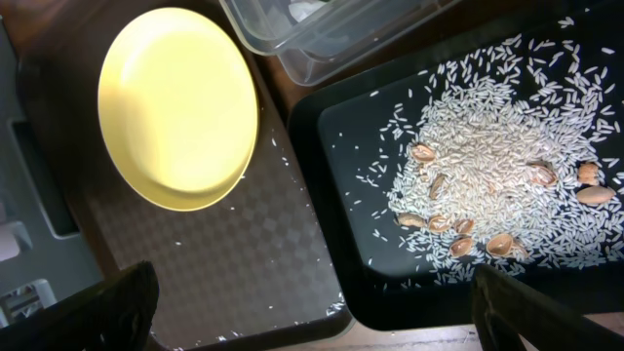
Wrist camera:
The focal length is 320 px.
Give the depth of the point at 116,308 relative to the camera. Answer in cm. 7.6
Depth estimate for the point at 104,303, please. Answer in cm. 7.2
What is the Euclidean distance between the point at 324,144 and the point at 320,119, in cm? 2.1
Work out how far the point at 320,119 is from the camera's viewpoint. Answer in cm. 26.4
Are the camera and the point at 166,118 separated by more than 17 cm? Yes.
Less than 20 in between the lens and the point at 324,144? Yes.
